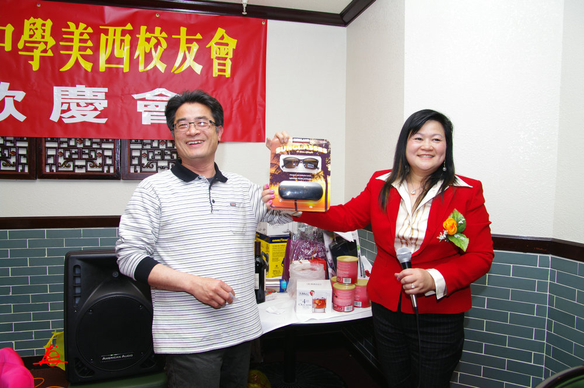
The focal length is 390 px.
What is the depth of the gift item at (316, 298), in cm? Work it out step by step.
Opposite edges: (295, 296), (332, 296)
Physical size ≈ 17.5 cm
Apparent size = 332 - 295 = 37 px
Distance from the camera = focal length × physical size / apparent size = 390 × 17.5 / 37 = 184.5 cm
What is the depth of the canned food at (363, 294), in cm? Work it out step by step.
Opposite edges: (363, 277), (361, 307)
Physical size ≈ 14.8 cm
Apparent size = √((363 - 361)² + (307 - 277)²) = 30 px
Distance from the camera = focal length × physical size / apparent size = 390 × 14.8 / 30 = 192.4 cm
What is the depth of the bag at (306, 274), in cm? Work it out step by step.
Opposite edges: (289, 278), (325, 278)
Physical size ≈ 19.4 cm
Apparent size = 325 - 289 = 36 px
Distance from the camera = focal length × physical size / apparent size = 390 × 19.4 / 36 = 210.2 cm
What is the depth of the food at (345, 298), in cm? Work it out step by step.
Opposite edges: (342, 283), (342, 311)
Physical size ≈ 13.4 cm
Apparent size = 311 - 283 = 28 px
Distance from the camera = focal length × physical size / apparent size = 390 × 13.4 / 28 = 186.6 cm
